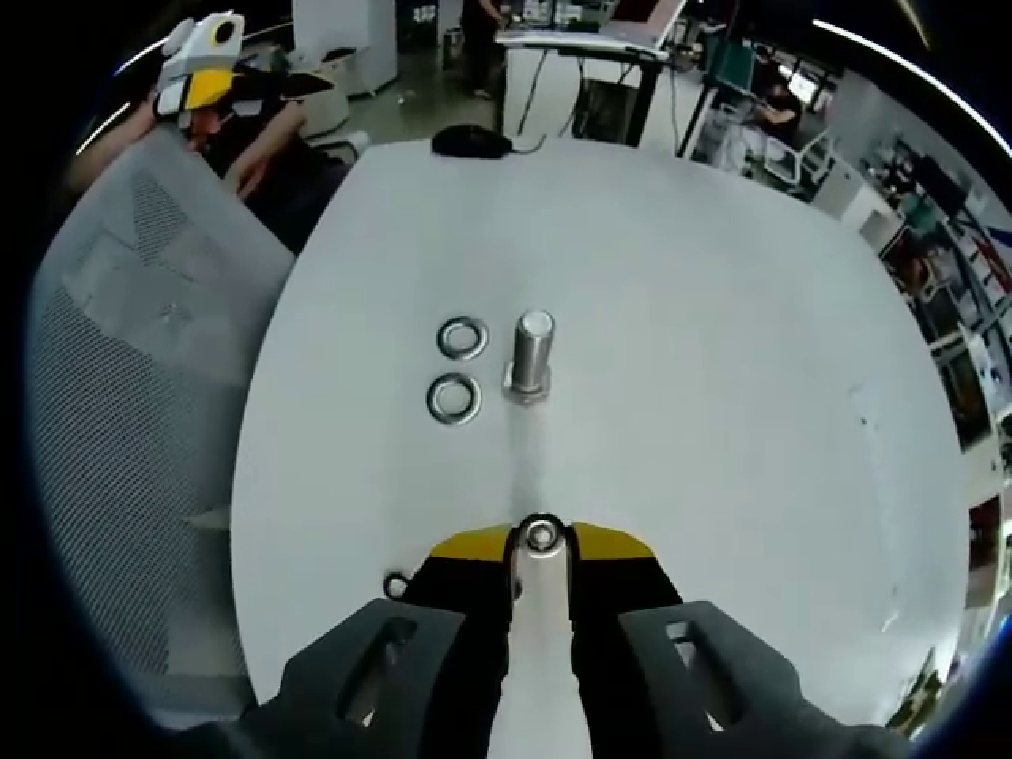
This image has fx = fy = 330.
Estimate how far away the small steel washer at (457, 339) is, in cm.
23.8
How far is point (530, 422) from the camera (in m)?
0.208
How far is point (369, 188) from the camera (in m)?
0.328
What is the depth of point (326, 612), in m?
0.138
